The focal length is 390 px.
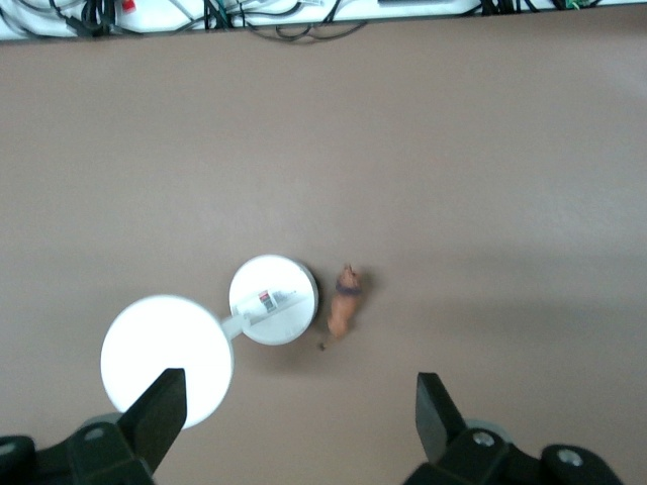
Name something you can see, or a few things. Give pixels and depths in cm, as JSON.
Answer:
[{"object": "larger white disc", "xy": [167, 359], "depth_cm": 34.1}]

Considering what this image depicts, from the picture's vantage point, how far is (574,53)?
0.502 m

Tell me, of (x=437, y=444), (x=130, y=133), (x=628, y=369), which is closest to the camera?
(x=437, y=444)

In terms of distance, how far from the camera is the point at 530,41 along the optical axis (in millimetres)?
508

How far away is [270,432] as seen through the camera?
56.1 cm

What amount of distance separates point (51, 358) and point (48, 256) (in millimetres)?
158

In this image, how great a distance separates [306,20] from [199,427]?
60.5 cm

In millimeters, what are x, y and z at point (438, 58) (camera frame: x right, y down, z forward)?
(150, -253, 523)

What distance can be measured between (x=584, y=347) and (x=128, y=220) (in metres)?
0.658

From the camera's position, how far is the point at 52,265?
0.597 m

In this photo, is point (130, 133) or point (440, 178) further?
point (130, 133)

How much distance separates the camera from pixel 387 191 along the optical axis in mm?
534

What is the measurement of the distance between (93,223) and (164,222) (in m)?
0.115

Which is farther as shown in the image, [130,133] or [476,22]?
[130,133]

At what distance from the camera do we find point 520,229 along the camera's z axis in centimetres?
51.4

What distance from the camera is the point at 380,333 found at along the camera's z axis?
1.769ft

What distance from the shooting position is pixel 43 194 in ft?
1.957

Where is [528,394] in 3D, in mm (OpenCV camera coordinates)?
(268, 197, 517)
